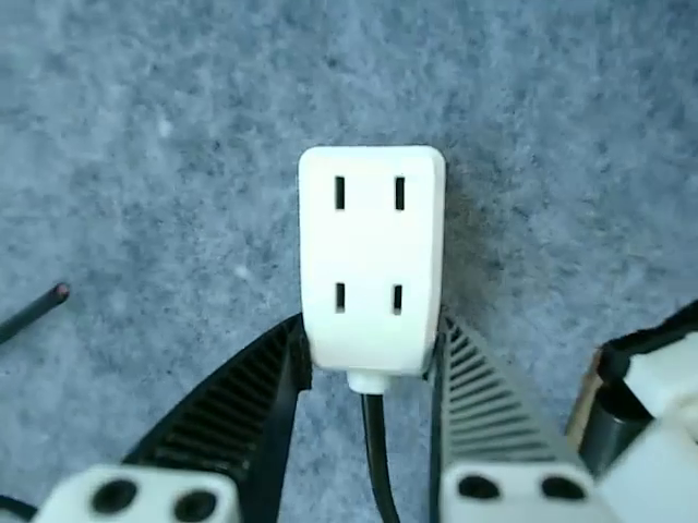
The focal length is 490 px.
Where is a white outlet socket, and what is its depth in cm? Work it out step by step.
Pixel: (371, 255)
Edge pixels: (371, 146), (371, 393)
Size in the image = 393 - 146 = 247 px
True size ≈ 5.8 cm
Distance = focal length · true size / size in the image = 490 · 5.8 / 247 = 11.5 cm
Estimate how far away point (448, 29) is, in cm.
10.5
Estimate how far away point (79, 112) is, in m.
0.110
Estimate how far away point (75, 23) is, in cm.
10.2
